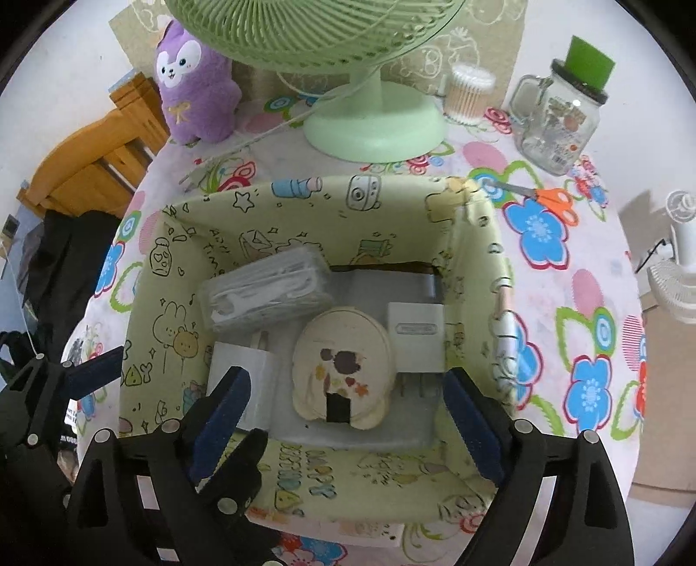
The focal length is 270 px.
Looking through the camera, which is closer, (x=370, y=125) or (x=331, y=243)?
(x=331, y=243)

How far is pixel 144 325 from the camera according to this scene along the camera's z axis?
12.3 centimetres

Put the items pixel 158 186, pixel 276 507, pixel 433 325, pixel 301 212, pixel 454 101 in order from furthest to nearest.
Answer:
pixel 158 186 > pixel 454 101 > pixel 433 325 > pixel 301 212 > pixel 276 507

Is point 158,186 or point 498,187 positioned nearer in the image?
point 498,187

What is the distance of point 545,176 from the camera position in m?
0.236

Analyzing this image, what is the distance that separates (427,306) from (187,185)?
31.6cm

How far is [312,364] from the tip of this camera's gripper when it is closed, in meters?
0.053

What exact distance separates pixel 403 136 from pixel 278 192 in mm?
192

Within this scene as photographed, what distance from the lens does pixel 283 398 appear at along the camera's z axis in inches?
7.23

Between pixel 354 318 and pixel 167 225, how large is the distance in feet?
0.450

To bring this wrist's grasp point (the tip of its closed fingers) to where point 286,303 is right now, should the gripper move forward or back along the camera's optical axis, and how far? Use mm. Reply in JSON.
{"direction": "forward", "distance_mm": 36}

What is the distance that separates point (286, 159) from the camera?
0.887 ft

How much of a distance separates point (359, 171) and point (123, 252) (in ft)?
1.045

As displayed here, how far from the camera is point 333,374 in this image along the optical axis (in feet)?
0.543

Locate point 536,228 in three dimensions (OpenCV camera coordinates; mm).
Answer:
(193, -71, 215)

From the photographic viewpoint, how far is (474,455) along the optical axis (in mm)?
75

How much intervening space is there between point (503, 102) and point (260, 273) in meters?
0.426

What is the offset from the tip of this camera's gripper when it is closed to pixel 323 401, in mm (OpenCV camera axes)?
(-15, 30, 35)

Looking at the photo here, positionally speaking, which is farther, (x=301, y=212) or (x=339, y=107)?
(x=339, y=107)

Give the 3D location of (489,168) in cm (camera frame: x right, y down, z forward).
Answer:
(16.0, -14.4, 24.2)

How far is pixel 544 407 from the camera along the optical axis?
0.164m

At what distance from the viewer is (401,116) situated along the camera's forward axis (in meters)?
0.249

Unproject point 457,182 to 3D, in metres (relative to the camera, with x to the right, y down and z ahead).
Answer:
(0.057, -0.059, 0.118)

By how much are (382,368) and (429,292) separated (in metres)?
0.077

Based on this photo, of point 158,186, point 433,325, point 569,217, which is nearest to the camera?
point 433,325

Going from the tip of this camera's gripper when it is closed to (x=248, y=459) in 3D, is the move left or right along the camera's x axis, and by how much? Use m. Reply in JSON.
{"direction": "left", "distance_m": 0.042}

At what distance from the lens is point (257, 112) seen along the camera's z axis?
315 mm
